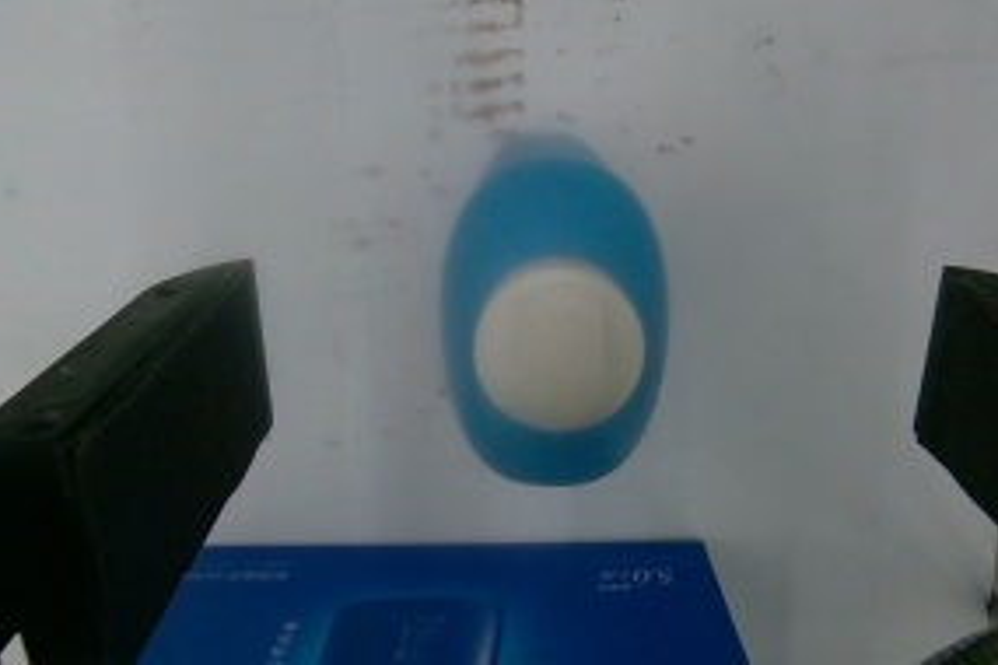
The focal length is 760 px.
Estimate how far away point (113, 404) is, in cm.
6.7
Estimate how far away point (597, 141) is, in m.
0.332
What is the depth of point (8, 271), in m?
0.342
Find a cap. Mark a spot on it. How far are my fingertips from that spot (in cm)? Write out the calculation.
Where the fingertips would meet: pixel (583, 290), depth ≈ 11.2 cm
Cap: pixel (562, 348), depth ≈ 14.2 cm
Forward = object depth - fingertip depth = 14.2 - 11.2 = 3.0 cm
Right of the fingertips ≈ -0.1 cm
Down from the fingertips ≈ 1.3 cm
Distance = √(forward² + right² + down²) = √(3.0² + (-0.1)² + 1.3²) = 3.3 cm
